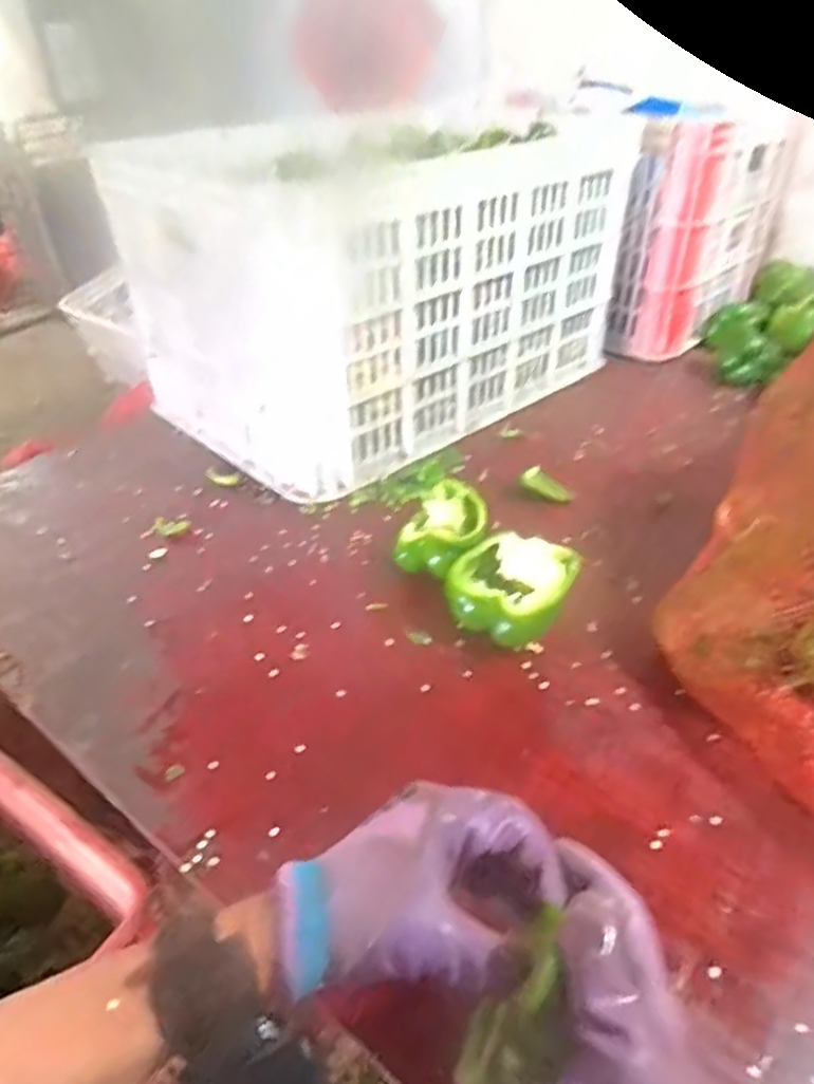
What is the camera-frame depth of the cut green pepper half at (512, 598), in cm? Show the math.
Edge pixels: (547, 540), (495, 645)
Physical size across the line of sight ≈ 8.8 cm
Apparent size = √((547 − 495)² + (645 − 540)²) = 117 px
Focal length ≈ 710 px
Distance = focal length × physical size ÷ apparent size = 710 × 8.8 ÷ 117 = 53.4 cm
